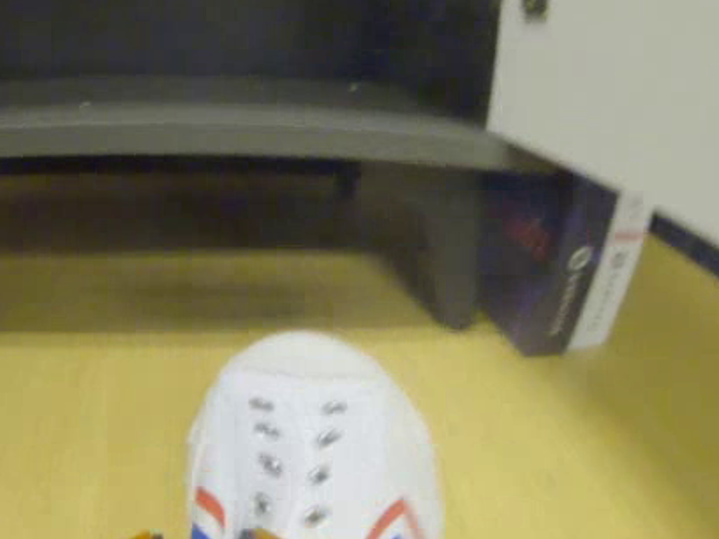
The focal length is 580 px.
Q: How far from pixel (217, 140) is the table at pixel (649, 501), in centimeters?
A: The vector from the table at pixel (649, 501) to pixel (217, 140) has a length of 26.8cm.
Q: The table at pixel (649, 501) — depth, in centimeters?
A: The scene depth at the table at pixel (649, 501) is 21.8cm.
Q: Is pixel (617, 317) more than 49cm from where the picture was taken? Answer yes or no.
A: No.
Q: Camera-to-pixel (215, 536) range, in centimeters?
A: From the lens, pixel (215, 536) is about 13.4cm away.
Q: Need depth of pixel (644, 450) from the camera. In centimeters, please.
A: Looking through the camera, pixel (644, 450) is about 25.1cm away.
